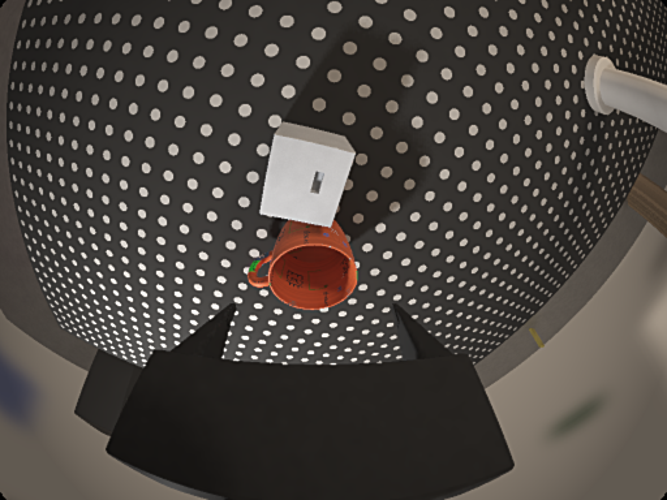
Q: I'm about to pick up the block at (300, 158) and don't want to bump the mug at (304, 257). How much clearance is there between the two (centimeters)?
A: approx. 1.3 cm
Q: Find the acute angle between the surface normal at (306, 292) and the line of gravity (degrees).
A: approx. 87 degrees
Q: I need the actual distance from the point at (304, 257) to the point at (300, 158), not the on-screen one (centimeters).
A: approx. 15.1 cm
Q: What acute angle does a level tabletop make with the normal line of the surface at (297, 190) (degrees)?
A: approx. 90 degrees
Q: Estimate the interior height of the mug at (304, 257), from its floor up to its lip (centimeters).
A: approx. 6.8 cm
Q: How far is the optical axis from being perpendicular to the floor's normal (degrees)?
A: approx. 53 degrees
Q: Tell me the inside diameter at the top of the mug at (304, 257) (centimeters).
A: approx. 8.1 cm
